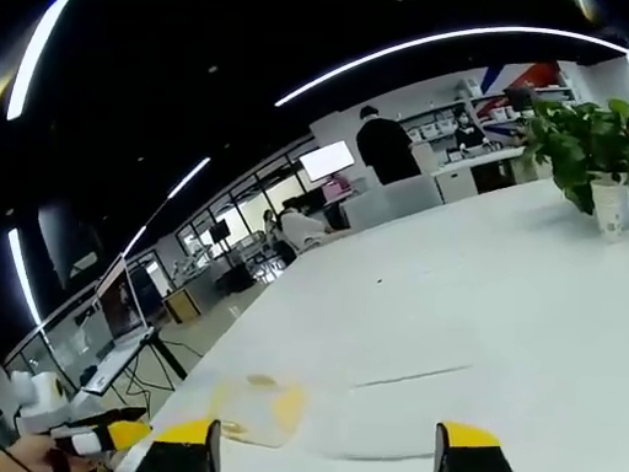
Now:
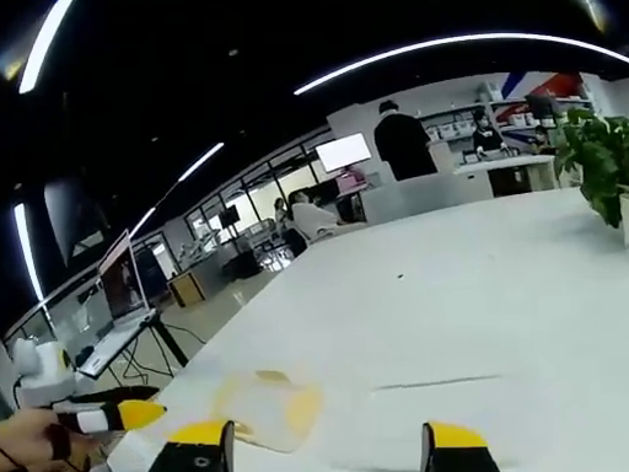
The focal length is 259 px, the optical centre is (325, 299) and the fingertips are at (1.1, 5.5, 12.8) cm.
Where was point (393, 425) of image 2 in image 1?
[374, 418]
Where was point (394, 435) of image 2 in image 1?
[376, 426]
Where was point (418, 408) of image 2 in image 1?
[397, 401]
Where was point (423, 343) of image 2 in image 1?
[401, 341]
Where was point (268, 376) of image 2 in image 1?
[258, 382]
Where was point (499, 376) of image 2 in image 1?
[473, 366]
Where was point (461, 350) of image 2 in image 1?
[437, 345]
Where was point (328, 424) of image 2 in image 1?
[313, 420]
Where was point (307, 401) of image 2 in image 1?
[293, 400]
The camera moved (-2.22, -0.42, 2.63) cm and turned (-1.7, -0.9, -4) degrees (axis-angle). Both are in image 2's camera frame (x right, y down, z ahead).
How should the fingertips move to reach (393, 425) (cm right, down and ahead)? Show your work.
Match in image 1: (374, 418)
Lens distortion: too large to triangulate
Depth ≈ 23.6 cm
Right of the camera ≈ 7.0 cm
Down from the camera ≈ 12.9 cm
Offset = (right, down, depth) - fingertips = (7.0, 12.9, 23.6) - (1.1, 5.5, 12.8) = (5.9, 7.4, 10.8) cm
Between the fingers? no
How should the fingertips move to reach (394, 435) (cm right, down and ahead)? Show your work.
Match in image 1: (376, 426)
Lens distortion: too large to triangulate
Depth ≈ 22.4 cm
Right of the camera ≈ 6.9 cm
Down from the camera ≈ 13.4 cm
Offset = (right, down, depth) - fingertips = (6.9, 13.4, 22.4) - (1.1, 5.5, 12.8) = (5.8, 7.9, 9.6) cm
Between the fingers? no
